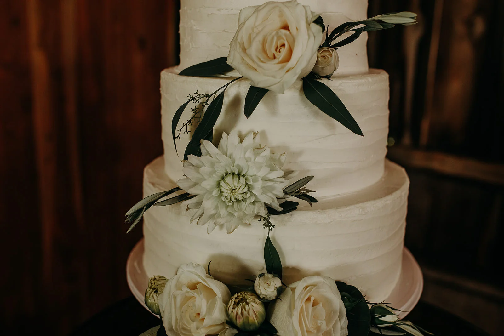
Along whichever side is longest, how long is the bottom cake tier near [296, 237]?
0.249m.
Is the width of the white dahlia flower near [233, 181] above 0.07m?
Yes.
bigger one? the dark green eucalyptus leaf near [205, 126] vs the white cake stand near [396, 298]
The white cake stand.
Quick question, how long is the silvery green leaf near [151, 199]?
0.053m.
